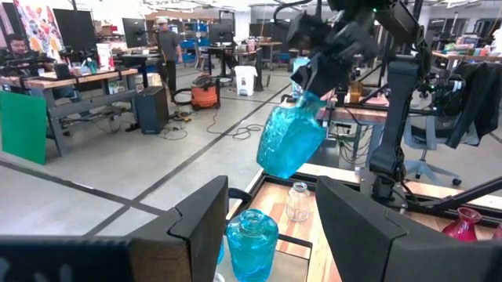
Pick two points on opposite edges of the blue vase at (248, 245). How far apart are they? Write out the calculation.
Physical span ≈ 6.1 cm
Endpoints: (228, 245), (275, 245)
Span in the image = 275 - 228 = 47 px
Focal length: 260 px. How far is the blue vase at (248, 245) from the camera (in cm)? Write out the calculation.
Distance = focal length · physical span / span in the image = 260 · 6.1 / 47 = 33.7 cm
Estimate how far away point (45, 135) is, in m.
2.73
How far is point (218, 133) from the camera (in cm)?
365.0
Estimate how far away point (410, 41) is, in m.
0.55
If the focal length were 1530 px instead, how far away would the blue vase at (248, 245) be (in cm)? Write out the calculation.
Distance = focal length · physical span / span in the image = 1530 · 6.1 / 47 = 198.6 cm
